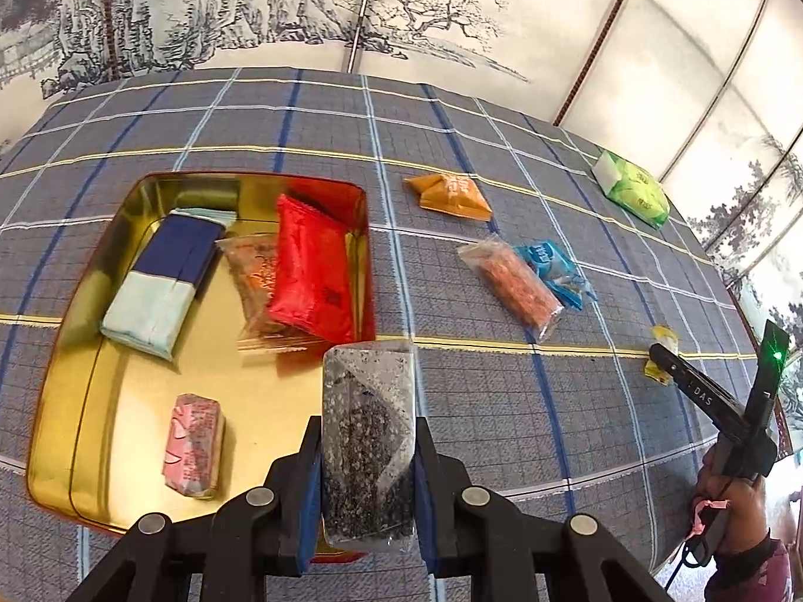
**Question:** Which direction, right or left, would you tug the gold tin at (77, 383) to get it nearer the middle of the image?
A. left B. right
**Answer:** B

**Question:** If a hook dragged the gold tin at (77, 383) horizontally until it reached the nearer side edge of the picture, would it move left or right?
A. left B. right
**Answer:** A

